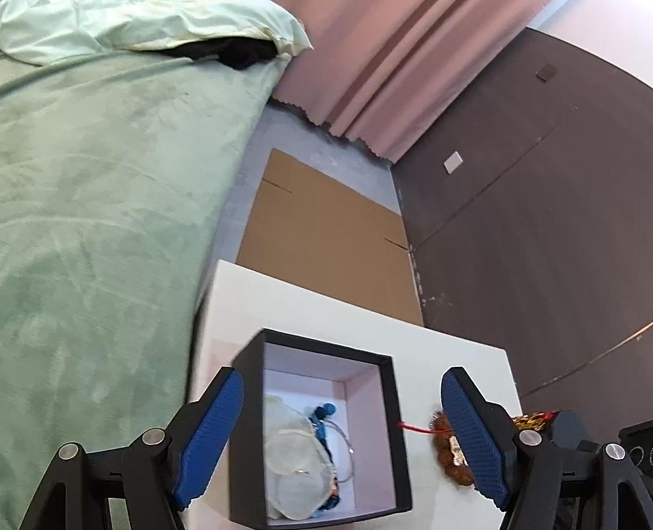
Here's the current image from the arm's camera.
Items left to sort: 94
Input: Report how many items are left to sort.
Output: 94 items
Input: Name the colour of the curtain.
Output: Pink
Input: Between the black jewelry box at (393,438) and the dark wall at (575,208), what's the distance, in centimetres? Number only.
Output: 90.5
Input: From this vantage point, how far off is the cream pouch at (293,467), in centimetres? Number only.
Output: 16.5
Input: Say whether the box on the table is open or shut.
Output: The box is open.
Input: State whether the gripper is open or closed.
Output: The gripper is open.
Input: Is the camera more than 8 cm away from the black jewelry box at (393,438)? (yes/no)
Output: Yes
